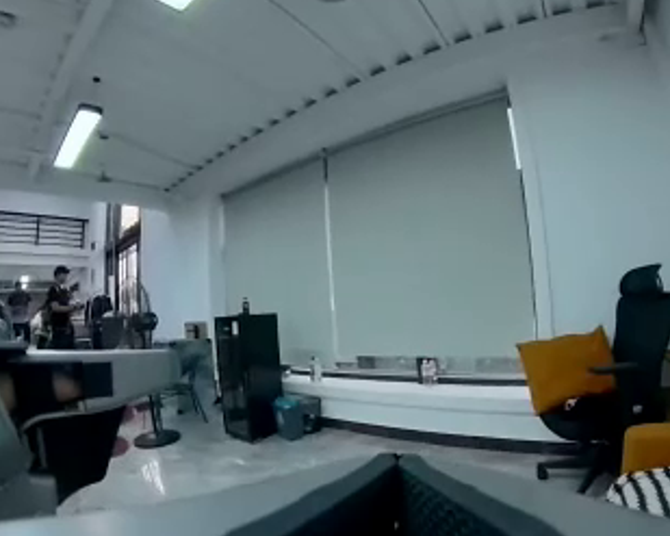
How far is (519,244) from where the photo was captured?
1978 mm

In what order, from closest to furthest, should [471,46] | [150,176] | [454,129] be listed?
[471,46]
[454,129]
[150,176]

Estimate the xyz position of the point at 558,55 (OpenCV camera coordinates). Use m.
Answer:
(1.425, -1.501, 1.701)

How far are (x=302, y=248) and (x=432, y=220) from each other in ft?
4.566

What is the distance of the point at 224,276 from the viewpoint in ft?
13.637

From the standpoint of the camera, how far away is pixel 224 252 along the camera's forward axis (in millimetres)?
4183

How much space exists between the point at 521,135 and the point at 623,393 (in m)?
1.671

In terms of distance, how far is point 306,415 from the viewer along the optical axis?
103.59 inches

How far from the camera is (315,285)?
3163 millimetres

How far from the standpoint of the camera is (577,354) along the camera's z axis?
1.385 meters

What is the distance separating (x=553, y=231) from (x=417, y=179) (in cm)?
116.2

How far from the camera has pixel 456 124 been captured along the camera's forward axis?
233.5 cm

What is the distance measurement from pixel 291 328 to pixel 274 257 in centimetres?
79.3

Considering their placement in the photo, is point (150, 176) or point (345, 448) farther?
point (150, 176)

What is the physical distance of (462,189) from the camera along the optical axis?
7.450ft

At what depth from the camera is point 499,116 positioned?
2.114 metres

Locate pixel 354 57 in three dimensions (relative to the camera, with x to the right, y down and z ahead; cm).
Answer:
(9.7, -161.4, 232.2)

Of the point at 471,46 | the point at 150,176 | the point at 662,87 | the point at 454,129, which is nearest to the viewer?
the point at 662,87

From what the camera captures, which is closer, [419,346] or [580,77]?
[580,77]

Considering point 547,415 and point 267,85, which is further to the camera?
point 267,85

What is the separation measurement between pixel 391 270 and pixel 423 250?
32.7 centimetres

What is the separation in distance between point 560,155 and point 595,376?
135.4 centimetres

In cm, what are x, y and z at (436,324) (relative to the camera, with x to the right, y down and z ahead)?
(76.0, 42.2, 234.1)
